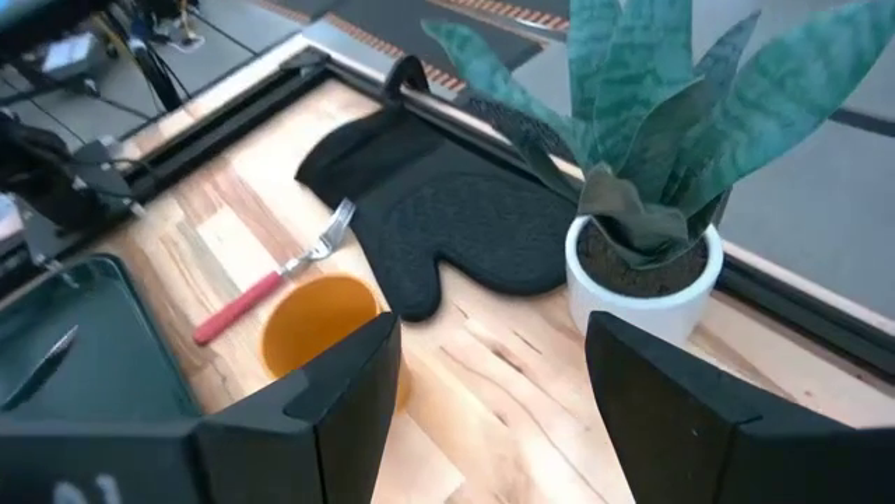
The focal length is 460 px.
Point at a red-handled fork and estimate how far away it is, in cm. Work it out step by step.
Position in the image: (330, 238)
Opposite edges: (203, 343), (353, 213)
Size in pixels = √((353 − 203)² + (343 − 213)²) = 198 px
Physical size ≈ 18.5 cm
Distance = focal length × physical size / size in pixels = 460 × 18.5 / 198 = 43.0 cm
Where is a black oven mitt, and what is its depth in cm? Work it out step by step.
Position in the image: (452, 209)
Opposite edges: (371, 264), (508, 162)
Size in pixels = √((508 − 371)² + (264 − 162)²) = 171 px
Physical size ≈ 17.0 cm
Distance = focal length × physical size / size in pixels = 460 × 17.0 / 171 = 45.7 cm
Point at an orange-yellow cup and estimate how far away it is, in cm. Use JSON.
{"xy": [330, 305], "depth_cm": 31.5}
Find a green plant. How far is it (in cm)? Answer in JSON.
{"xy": [676, 126], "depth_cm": 19.6}
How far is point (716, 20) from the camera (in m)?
1.97
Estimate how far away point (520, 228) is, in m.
0.40
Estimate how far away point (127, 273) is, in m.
0.47
